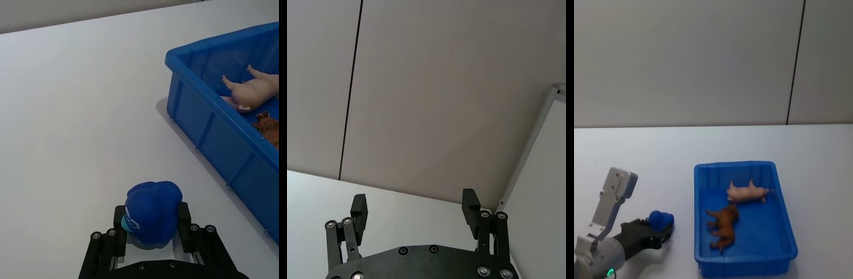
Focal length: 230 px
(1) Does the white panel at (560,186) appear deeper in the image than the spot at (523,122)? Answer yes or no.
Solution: no
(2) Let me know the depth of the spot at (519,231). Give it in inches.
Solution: The spot at (519,231) lies at roughly 20.0 inches from the camera.
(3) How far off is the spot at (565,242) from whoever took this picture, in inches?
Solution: The spot at (565,242) has a depth from the camera of 15.3 inches.
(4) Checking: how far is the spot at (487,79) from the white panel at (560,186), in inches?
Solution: The Euclidean distance from the spot at (487,79) to the white panel at (560,186) measures 9.9 inches.
